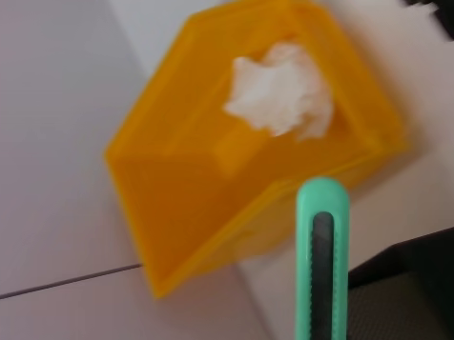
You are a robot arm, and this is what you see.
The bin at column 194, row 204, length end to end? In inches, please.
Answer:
Tip to tip, the bin at column 194, row 204 measures about 9.2 in.
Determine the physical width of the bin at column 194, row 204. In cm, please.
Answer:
Measured across, the bin at column 194, row 204 comes to 15.2 cm.
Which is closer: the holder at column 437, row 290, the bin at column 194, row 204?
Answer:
Out of the holder at column 437, row 290 and the bin at column 194, row 204, closest to the camera is the holder.
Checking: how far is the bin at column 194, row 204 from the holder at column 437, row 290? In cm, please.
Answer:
The holder at column 437, row 290 lies at a distance from the bin at column 194, row 204 of about 27.2 cm.
